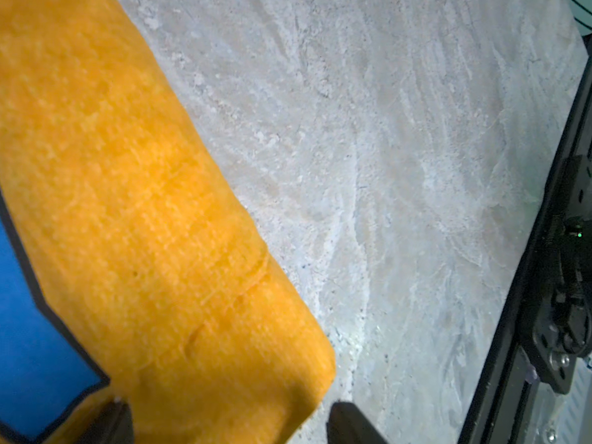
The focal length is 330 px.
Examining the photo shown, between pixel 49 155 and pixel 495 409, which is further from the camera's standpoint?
pixel 495 409

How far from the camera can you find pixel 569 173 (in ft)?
1.156

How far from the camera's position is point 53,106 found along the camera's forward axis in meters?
0.072

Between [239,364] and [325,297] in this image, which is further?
[325,297]

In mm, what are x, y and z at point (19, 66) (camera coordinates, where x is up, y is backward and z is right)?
(35, -68, -65)

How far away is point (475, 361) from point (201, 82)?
0.758ft

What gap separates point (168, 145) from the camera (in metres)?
0.091

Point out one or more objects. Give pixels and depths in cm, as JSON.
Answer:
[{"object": "cloth", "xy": [162, 235], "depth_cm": 8.6}]

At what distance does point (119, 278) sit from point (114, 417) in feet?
0.109

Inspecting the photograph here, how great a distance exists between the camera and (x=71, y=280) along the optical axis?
0.073 metres

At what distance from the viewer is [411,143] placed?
8.70 inches

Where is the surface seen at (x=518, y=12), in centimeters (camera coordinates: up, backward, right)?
(17.1, -33.7, 18.8)

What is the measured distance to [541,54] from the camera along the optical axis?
0.359 meters

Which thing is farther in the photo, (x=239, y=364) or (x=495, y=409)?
(x=495, y=409)

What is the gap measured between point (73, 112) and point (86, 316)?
4.9 cm

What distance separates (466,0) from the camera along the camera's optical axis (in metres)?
0.281

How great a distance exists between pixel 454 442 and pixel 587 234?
19.6cm

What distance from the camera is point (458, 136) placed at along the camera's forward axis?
256 millimetres
